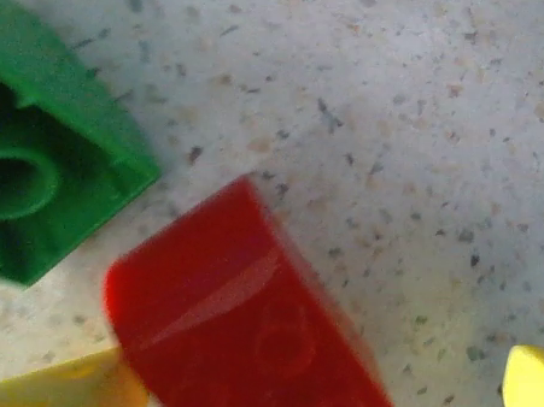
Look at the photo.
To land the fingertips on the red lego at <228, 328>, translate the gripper 1.5 cm to the left, 2.1 cm up and 1.2 cm back.
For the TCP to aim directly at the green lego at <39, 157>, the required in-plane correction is 4.2 cm to the left and 4.7 cm up.
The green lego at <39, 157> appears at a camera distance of 6.9 cm.
